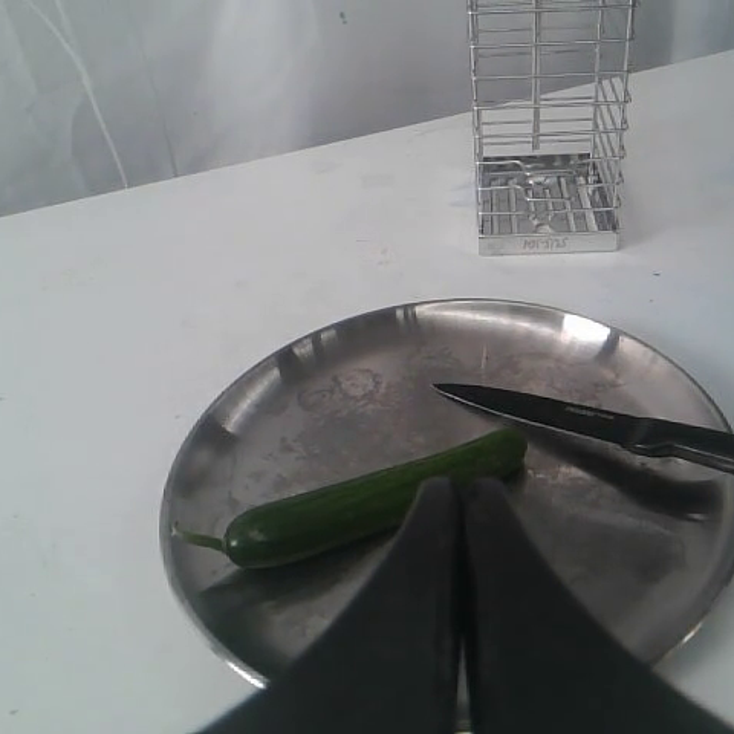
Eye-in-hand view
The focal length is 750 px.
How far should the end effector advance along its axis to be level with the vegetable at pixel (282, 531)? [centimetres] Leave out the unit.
15.1

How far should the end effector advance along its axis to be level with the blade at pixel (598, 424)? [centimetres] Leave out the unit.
20.7

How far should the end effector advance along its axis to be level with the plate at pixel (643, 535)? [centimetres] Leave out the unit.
16.0

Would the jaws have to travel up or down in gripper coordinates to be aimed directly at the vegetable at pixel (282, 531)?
down

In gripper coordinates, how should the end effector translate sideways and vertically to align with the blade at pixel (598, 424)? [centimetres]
right 6.6; down 8.8

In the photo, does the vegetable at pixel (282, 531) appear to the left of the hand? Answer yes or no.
Yes.

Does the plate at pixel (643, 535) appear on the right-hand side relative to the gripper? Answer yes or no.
Yes.

